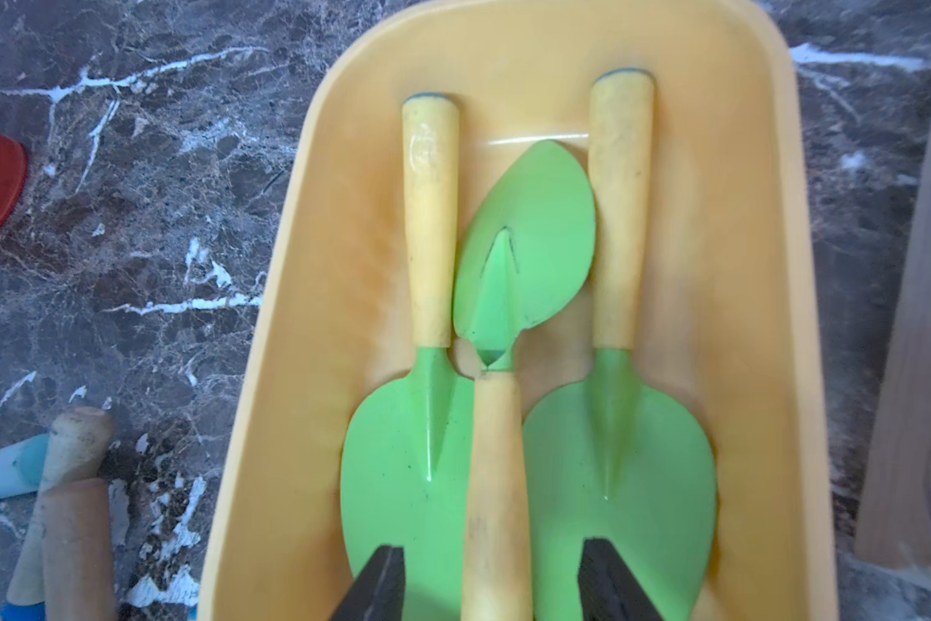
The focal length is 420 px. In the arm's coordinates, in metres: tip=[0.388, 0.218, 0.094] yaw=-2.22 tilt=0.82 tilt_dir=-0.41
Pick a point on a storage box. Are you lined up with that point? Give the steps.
Storage box: at (289, 318)
Where the gripper would land if lowered straight down: (519, 542)
Error right in the picture: about -0.077 m
Error up in the picture: about 0.070 m
Picture right, in the arm's axes = (cos(yaw), sin(yaw)) = (cos(-2.22), sin(-2.22)) = (-0.605, -0.797)
Picture up, in the arm's axes = (-sin(yaw), cos(yaw)) = (0.797, -0.605)
Move = error right * picture right + error up * picture up = -0.077 * (-0.605, -0.797) + 0.070 * (0.797, -0.605) = (0.102, 0.019) m
Goal = tip + move = (0.388, 0.218) + (0.102, 0.019) = (0.490, 0.237) m
Distance to move = sqrt(0.102^2 + 0.019^2) = 0.104 m
Lined up (within 0.02 m)? 0.104 >= 0.02, so no
